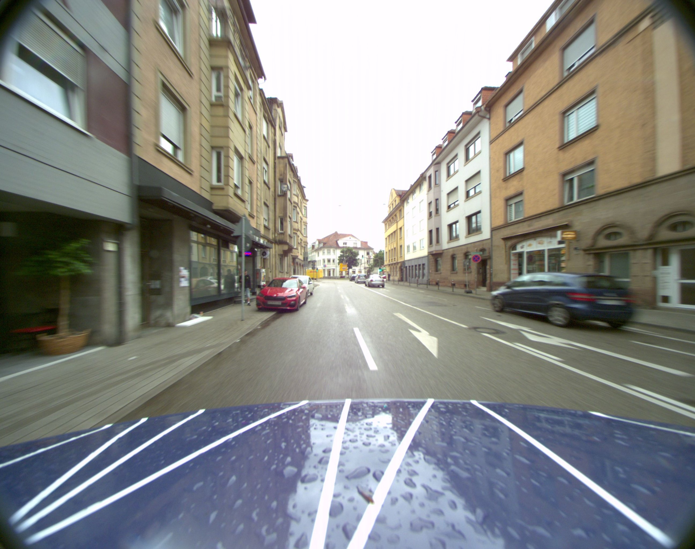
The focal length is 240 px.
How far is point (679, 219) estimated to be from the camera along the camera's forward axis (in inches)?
335

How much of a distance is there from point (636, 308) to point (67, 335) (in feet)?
39.7

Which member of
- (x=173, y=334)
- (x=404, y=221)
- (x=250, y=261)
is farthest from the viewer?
(x=404, y=221)

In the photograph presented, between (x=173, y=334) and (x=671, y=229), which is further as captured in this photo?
(x=671, y=229)

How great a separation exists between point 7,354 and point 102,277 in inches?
90.4

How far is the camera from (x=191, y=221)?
7446 millimetres

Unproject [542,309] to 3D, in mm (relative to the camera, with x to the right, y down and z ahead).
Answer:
(5911, 985, 7435)

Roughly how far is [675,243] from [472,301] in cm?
777

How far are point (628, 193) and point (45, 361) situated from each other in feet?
60.6

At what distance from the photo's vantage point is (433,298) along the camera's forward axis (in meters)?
16.0

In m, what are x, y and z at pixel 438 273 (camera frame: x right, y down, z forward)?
(10.42, -0.40, 28.32)

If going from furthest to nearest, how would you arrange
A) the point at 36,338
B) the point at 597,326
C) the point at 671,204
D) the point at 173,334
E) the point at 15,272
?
the point at 671,204 → the point at 173,334 → the point at 597,326 → the point at 15,272 → the point at 36,338

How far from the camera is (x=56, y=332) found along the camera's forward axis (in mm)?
4637

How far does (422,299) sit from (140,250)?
43.7ft

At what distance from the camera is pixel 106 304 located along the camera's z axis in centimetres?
522

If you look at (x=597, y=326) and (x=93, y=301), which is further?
(x=597, y=326)

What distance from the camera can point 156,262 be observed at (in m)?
7.08

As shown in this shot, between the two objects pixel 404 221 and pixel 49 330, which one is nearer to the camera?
pixel 49 330

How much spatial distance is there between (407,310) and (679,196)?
1016 centimetres

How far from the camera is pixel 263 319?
29.5ft

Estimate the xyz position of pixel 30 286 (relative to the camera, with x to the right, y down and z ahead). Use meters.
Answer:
(-5.98, 0.17, 4.58)

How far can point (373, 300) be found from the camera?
572 inches

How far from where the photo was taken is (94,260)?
16.3ft
